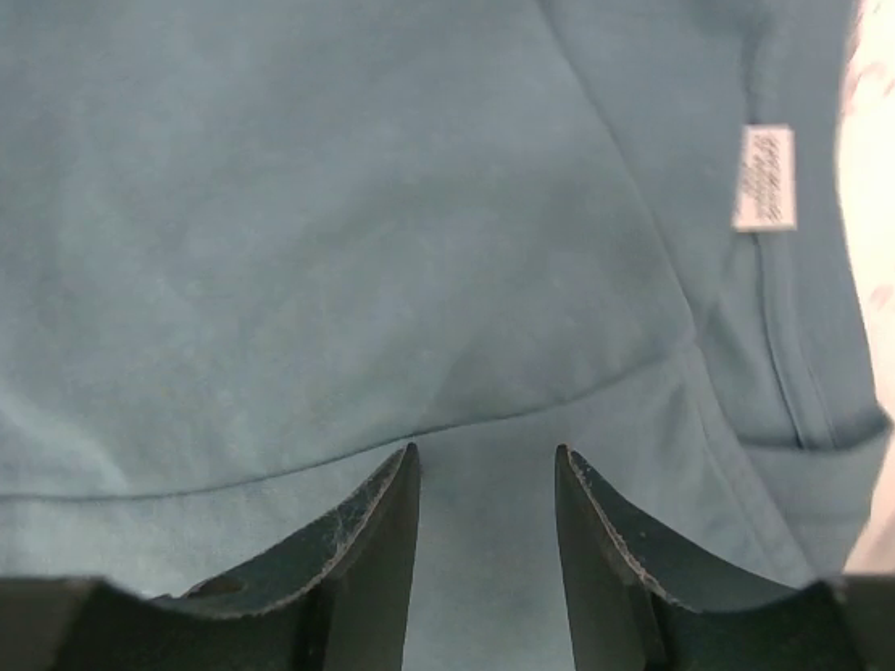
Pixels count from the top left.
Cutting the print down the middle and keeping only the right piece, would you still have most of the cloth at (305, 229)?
no

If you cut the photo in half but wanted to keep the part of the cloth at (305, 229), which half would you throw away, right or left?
right

